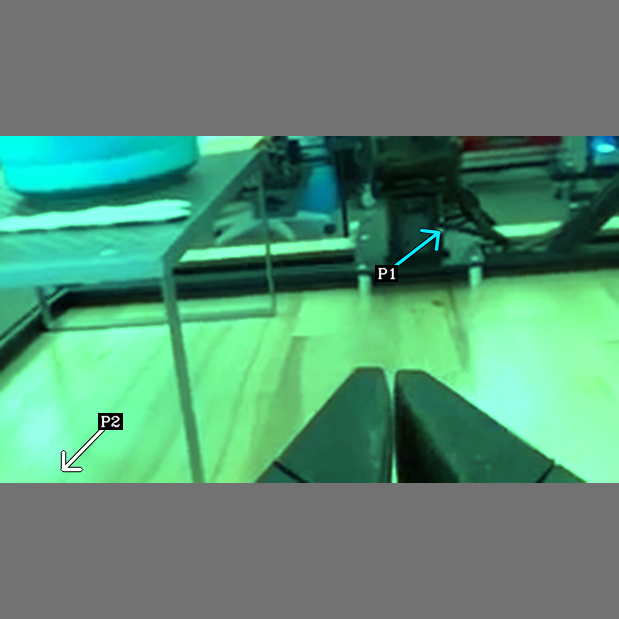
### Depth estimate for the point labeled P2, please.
about 19.4 inches

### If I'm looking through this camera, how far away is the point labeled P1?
about 29.4 inches

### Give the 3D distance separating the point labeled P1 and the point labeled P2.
about 16.5 inches

